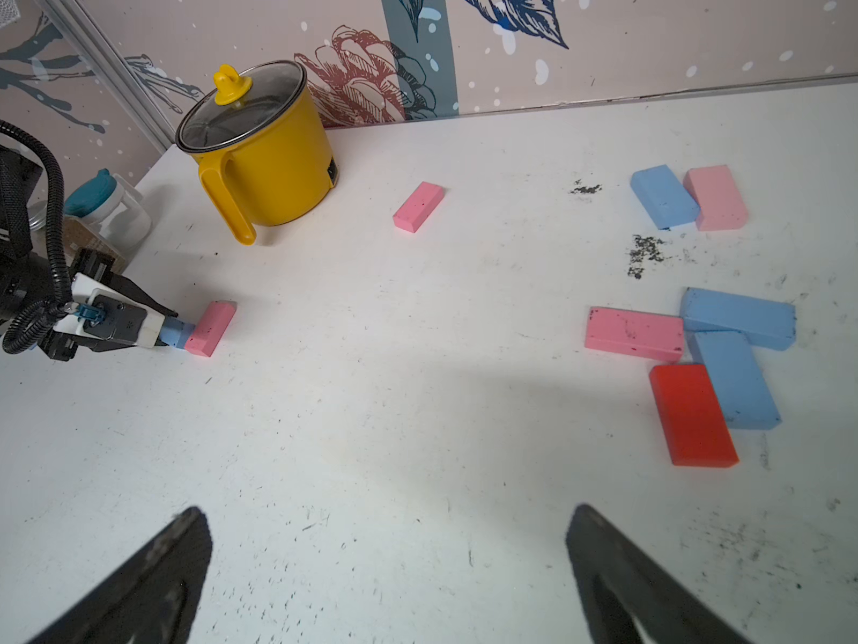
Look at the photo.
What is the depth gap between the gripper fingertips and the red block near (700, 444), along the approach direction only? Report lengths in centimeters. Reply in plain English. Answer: Only counting the approach direction, the red block near (700, 444) is forward of the fingertip plane by 10.7 centimeters.
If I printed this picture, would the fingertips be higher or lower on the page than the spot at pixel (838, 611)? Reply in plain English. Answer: The fingertips are higher in the picture.
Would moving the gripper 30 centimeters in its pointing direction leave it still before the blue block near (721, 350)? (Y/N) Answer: N
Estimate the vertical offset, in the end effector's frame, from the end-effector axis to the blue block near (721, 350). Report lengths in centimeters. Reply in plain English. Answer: For the arm to point straight at the blue block near (721, 350), its up/down shift in gripper coordinates is 4.1 centimeters down.
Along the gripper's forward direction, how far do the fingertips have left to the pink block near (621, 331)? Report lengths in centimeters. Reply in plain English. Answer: Along where the gripper points, the separation between its tips and the pink block near (621, 331) is 17.8 centimeters.
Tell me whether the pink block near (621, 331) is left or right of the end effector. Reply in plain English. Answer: To reach the pink block near (621, 331), the hand has to go right.
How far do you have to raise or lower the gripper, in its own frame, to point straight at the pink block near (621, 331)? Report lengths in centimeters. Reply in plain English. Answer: The up/down move of the end effector in its own frame that lines it up with the pink block near (621, 331) is 4.2 centimeters down.
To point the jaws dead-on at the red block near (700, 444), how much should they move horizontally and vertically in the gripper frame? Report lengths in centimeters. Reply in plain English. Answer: To line the gripper up with the red block near (700, 444) in its own frame, it should move 19.3 centimeters right and 7.8 centimeters down.
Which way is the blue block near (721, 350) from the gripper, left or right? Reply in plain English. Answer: Horizontally, the blue block near (721, 350) is offset from the gripper to the right.
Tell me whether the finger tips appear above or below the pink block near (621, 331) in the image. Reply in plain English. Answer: The finger tips appear below the pink block near (621, 331) in the image.
